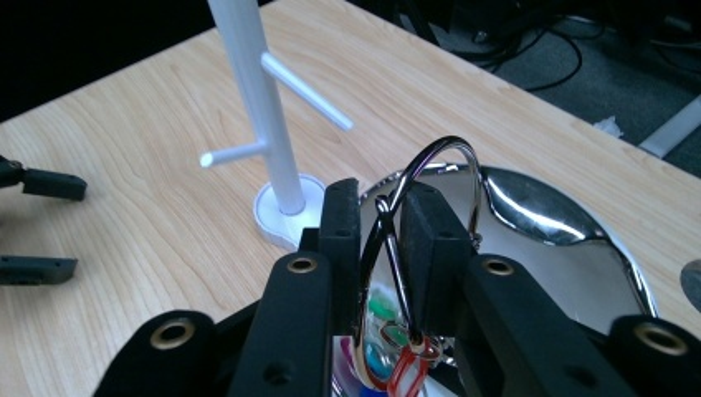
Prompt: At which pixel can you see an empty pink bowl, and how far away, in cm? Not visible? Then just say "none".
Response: none

